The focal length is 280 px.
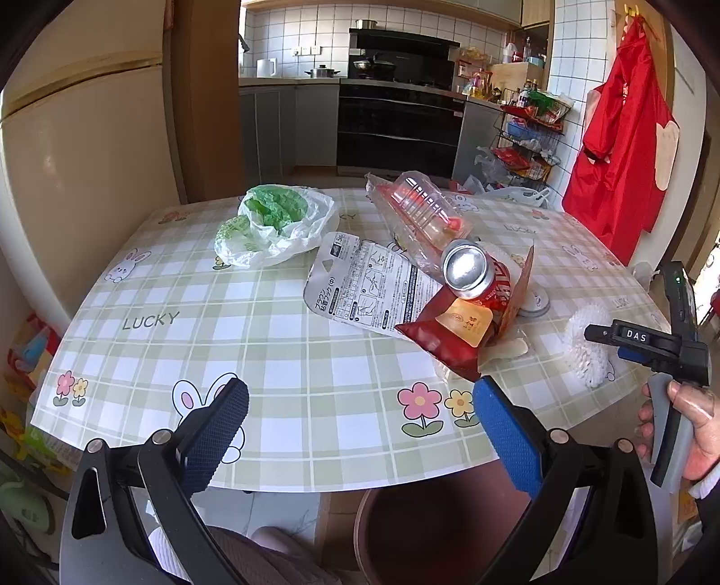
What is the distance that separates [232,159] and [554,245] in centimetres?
102.0

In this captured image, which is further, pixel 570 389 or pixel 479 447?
pixel 570 389

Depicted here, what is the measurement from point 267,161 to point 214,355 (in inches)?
57.64

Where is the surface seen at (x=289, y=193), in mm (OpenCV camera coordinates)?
(-96, -147, 358)

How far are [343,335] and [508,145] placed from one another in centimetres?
187.8

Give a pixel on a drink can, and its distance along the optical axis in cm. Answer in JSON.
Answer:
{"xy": [473, 275], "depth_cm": 26.7}

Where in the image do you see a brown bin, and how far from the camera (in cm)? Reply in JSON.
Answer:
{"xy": [432, 531], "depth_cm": 31.6}

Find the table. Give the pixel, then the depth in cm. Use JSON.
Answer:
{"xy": [279, 342], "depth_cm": 27.8}

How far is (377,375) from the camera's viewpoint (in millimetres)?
258

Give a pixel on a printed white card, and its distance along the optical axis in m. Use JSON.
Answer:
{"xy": [365, 288], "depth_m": 0.295}

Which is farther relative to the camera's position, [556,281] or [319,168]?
[319,168]

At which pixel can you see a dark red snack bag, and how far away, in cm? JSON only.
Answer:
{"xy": [450, 338], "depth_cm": 22.1}

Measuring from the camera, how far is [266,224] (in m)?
0.33

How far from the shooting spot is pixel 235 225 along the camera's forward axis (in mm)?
317

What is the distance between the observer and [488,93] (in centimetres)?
150.4

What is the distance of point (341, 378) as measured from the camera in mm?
253

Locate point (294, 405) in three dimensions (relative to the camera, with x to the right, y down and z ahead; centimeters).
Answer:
(-5.6, 9.4, 22.8)

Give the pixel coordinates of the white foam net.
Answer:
(585,351)

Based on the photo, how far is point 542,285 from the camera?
1.260 feet

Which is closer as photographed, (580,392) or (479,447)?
(479,447)

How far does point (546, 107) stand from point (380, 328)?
1683 mm

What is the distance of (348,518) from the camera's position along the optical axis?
41.9 cm

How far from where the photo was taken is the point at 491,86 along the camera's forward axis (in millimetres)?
1530
